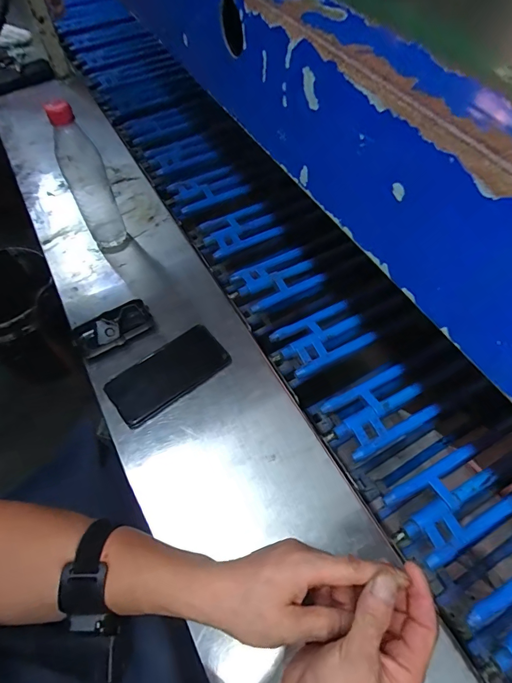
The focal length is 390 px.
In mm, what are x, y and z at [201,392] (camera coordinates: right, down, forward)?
(-74, 68, 530)

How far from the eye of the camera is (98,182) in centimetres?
59.6

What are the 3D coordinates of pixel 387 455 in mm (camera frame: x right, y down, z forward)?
(241, 209, 724)

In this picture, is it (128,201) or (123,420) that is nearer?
(123,420)

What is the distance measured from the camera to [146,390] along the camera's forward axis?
20.74 inches

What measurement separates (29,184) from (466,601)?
47.81 inches

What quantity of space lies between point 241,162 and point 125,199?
0.286m

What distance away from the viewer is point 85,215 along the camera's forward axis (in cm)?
64.0

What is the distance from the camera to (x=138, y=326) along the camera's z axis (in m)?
0.566

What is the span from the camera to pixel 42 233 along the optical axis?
709 millimetres

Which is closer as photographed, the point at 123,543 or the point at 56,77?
the point at 123,543

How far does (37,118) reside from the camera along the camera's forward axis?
0.864 metres

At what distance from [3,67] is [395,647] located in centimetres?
144.5

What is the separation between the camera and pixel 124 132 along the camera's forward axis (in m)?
0.965

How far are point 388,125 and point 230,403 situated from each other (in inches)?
16.15

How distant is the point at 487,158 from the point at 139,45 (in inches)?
53.82

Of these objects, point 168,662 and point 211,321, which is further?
point 211,321

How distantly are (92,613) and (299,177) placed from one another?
359 millimetres

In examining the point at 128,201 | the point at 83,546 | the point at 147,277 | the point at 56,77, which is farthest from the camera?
the point at 56,77

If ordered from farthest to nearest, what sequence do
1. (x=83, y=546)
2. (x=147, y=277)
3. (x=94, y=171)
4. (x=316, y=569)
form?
(x=147, y=277)
(x=94, y=171)
(x=83, y=546)
(x=316, y=569)

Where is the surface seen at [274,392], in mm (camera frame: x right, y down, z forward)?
(25, 68, 529)

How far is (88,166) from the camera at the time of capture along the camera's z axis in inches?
22.38

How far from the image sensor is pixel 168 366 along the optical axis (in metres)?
0.550
